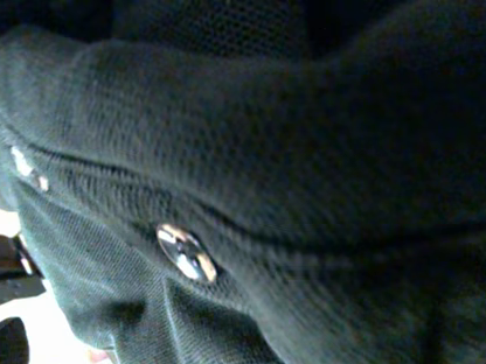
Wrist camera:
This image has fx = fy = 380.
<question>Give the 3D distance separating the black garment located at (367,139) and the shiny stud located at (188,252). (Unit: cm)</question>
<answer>Approximately 3.6 cm.</answer>
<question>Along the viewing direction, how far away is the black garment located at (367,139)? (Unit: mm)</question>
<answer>Approximately 53 mm.</answer>
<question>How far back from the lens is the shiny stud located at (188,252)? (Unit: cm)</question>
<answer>Approximately 7.1 cm.</answer>
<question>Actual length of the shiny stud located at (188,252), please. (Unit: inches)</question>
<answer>Approximately 0.6 in.</answer>
